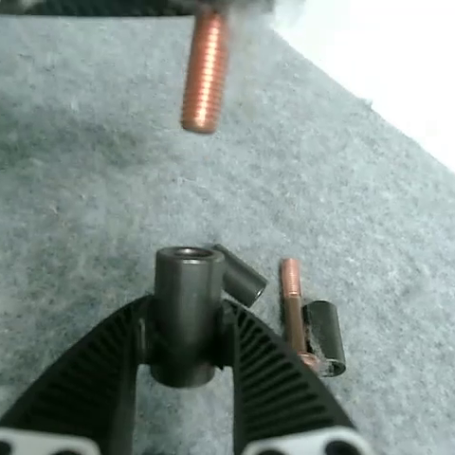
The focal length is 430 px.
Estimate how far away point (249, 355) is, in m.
0.10
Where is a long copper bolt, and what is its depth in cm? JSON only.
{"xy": [208, 65], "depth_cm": 9.9}
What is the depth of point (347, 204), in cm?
30.9
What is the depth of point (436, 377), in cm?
22.8
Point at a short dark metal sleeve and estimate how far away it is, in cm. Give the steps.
Pixel: (321, 318)
Endpoints: (317, 300), (332, 375)
Span in the image = √((332 − 317)² + (375 − 300)²) = 76 px
Actual span ≈ 3.6 cm
Distance = focal length × actual span / span in the image = 430 × 3.6 / 76 = 20.4 cm
